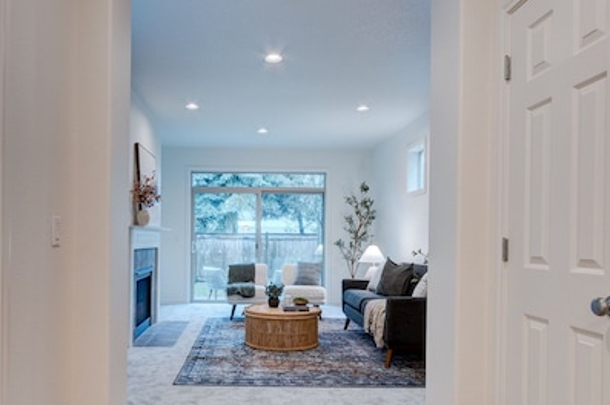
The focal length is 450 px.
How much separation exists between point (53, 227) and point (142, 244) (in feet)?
11.7

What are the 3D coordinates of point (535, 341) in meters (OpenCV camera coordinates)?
(0.84, 0.52, 1.72)

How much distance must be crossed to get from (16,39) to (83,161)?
565 millimetres

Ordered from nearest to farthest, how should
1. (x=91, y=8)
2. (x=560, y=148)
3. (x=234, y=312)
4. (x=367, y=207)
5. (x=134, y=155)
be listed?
(x=560, y=148)
(x=91, y=8)
(x=134, y=155)
(x=234, y=312)
(x=367, y=207)

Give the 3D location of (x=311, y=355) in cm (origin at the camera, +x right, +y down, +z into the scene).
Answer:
(5, 146, 423)

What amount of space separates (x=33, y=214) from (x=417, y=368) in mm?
3359

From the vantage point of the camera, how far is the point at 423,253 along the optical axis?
5.59m

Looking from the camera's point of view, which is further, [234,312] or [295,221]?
[295,221]

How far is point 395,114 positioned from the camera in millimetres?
5864

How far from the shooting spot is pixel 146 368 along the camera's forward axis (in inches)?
142

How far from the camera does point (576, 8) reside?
1.62 m

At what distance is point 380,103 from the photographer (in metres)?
5.41

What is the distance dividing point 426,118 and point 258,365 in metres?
3.60

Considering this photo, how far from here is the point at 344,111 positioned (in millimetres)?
5702

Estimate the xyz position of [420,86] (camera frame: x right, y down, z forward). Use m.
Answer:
(1.16, -1.17, 4.88)

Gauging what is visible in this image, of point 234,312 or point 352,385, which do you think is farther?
point 234,312

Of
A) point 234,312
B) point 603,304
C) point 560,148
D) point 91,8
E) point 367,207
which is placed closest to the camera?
point 603,304

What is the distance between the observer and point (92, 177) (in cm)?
188

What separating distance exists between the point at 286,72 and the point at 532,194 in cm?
309

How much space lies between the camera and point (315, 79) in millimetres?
4602

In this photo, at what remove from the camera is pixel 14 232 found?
1.38 metres

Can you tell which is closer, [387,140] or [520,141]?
[520,141]

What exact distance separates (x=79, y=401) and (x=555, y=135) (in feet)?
6.94
